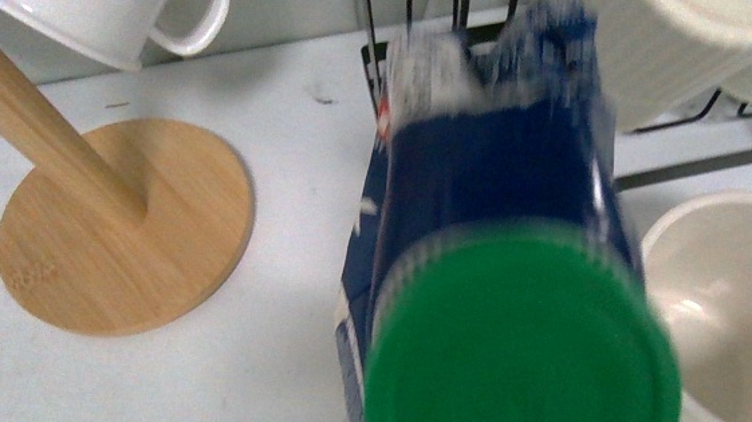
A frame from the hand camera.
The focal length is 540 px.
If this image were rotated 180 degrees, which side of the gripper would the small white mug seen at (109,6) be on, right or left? Right.
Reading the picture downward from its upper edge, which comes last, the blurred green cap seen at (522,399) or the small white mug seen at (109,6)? The blurred green cap.
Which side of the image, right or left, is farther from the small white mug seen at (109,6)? Right.
